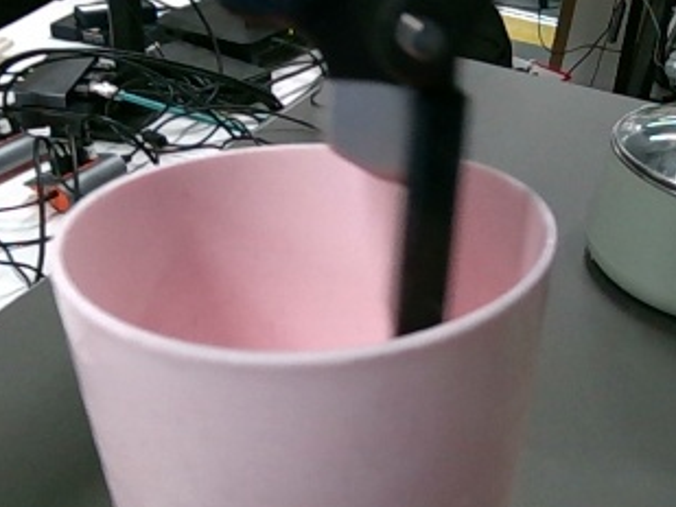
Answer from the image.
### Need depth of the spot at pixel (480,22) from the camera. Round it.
12 cm.

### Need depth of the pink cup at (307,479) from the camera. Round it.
9 cm.

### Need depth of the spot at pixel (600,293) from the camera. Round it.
83 cm.

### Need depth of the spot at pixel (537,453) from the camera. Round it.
65 cm.

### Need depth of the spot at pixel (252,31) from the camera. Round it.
126 cm.

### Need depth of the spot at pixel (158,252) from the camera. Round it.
13 cm.

